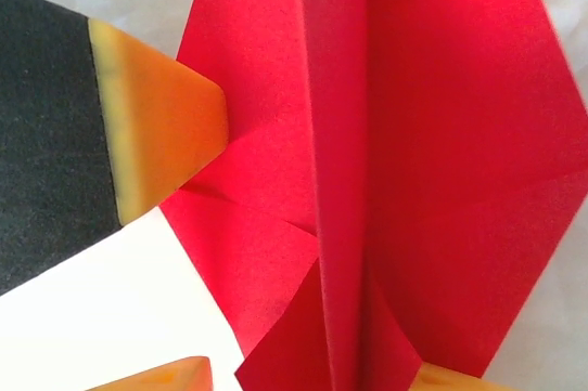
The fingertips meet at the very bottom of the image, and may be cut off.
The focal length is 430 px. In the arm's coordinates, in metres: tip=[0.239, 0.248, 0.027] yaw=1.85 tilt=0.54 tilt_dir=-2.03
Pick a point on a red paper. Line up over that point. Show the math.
Red paper: pixel (411, 130)
Spot straight below the gripper: (326, 346)
Gap right in the picture: about 0.021 m
Gap up in the picture: about 0.053 m
Picture right, in the arm's axes = (cos(yaw), sin(yaw)) = (cos(1.85), sin(1.85)) = (-0.276, 0.961)
Picture up, in the arm's axes = (-sin(yaw), cos(yaw)) = (-0.961, -0.276)
Move = gap right * picture right + gap up * picture up = 0.021 * (-0.276, 0.961) + 0.053 * (-0.961, -0.276) = (-0.057, 0.006) m
Target = tip + move = (0.239, 0.248) + (-0.057, 0.006) = (0.182, 0.254) m
Distance to move = sqrt((-0.057)^2 + 0.006^2) = 0.057 m
Lined up already (within 0.02 m)? 0.057 >= 0.02, so no
